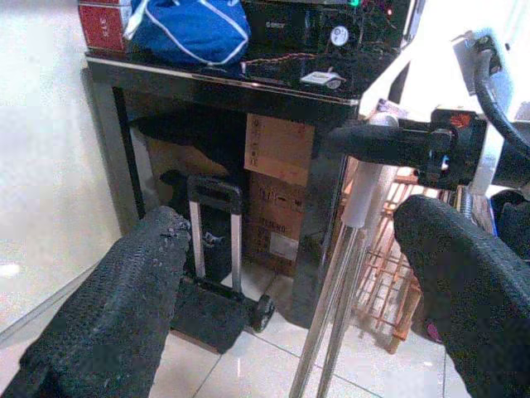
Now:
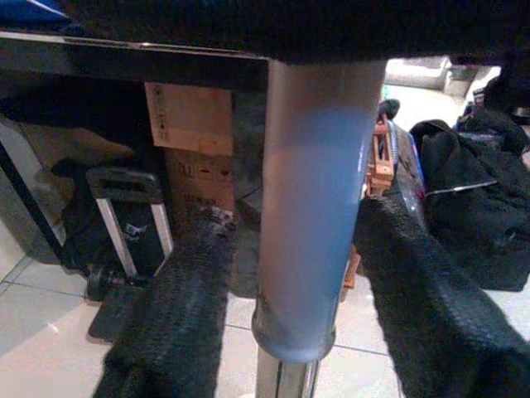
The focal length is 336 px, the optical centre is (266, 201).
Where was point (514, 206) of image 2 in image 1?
out of view
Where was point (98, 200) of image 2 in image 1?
[190, 202]
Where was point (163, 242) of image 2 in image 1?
[233, 251]
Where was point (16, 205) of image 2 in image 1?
[129, 200]
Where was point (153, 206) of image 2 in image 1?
[233, 217]
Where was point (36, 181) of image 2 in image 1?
[146, 186]
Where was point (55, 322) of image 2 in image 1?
hidden
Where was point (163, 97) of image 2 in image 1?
[259, 129]
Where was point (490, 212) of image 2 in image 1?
out of view
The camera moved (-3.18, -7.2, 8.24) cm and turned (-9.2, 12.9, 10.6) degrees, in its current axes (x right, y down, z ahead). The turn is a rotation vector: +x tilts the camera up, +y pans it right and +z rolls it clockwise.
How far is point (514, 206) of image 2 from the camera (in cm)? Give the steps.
Same point in image 1: out of view, so can't triangulate
Estimated depth ≈ 84.9 cm
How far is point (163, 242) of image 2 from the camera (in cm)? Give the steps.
Same point in image 1: (233, 251)
Lens distortion: small
Without the rotation = (233, 251) rotated by (9.2, -12.9, -10.6) degrees = (160, 210)
Disparity in y = 210 − 242 = -32 px
Pixels from centre = 210 − 201 = 9 px
Depth = (focal length × move down − pixels from centre × move ahead) / disparity = (336 × (-7.2) − 9 × 8.24) / (-32) = (-2419.2 − 74.16) / (-32) = -2493.36 / (-32) = 77.9 cm
